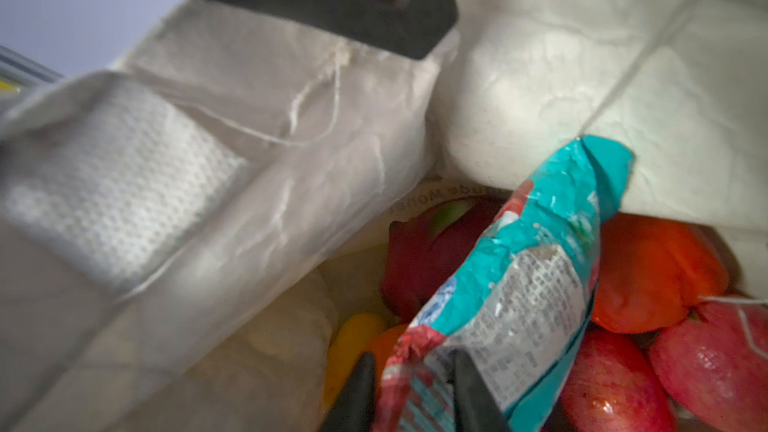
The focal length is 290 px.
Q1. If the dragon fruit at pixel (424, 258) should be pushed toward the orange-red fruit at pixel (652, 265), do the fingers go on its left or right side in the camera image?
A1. left

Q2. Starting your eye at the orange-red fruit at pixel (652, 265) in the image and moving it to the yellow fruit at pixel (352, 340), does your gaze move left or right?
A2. left

